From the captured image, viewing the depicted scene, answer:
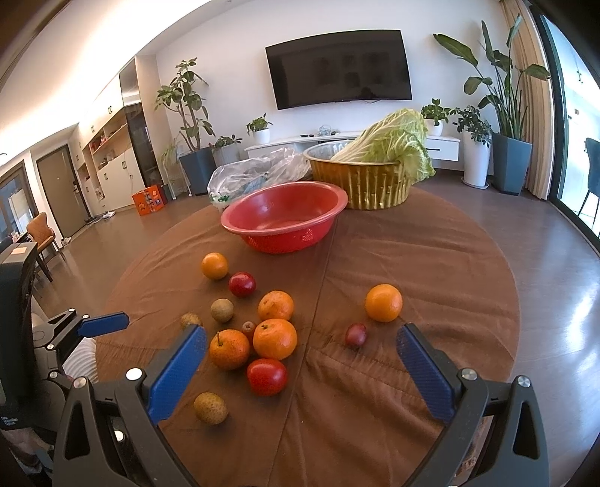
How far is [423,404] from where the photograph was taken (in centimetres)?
12.9

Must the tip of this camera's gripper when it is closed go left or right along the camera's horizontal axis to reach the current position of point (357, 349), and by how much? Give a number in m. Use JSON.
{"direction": "right", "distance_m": 0.049}

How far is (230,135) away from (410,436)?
2773 millimetres

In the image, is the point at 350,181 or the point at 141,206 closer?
the point at 350,181

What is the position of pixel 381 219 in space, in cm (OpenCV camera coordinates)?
(13.8, -6.8, 37.0)

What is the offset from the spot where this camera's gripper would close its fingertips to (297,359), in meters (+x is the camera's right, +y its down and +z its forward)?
(-0.004, 0.051, 0.059)

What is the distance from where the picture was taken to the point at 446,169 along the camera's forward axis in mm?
1905

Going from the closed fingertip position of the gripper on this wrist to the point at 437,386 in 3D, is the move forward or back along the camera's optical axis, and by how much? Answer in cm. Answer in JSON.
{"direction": "back", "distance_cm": 6.7}

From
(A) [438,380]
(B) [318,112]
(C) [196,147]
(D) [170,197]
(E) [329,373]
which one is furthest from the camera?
(D) [170,197]

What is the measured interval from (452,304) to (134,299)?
437 mm

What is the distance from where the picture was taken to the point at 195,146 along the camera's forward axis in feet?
7.599

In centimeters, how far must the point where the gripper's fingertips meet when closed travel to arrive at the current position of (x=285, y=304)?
8.5

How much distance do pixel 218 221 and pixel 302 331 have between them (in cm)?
35.6

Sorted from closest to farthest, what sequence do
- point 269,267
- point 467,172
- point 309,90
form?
1. point 269,267
2. point 467,172
3. point 309,90

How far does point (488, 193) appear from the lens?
1.474m

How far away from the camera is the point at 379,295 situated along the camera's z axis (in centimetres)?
19.9

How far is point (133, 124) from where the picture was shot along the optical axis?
2.180 metres

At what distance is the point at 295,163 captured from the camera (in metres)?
0.438

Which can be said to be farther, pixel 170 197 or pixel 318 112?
pixel 170 197

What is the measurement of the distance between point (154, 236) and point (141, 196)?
3.381 ft

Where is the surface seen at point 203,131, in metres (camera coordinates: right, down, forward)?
(-1.138, -1.506, 2.210)

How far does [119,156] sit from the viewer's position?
255.9cm

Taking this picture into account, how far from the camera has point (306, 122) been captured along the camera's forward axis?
6.708ft

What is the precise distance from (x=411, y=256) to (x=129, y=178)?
402.4 centimetres

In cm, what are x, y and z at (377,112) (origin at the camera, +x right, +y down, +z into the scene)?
(73.4, -142.1, 178.9)

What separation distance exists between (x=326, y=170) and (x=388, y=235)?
0.163 metres

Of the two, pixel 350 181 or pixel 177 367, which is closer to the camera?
pixel 177 367
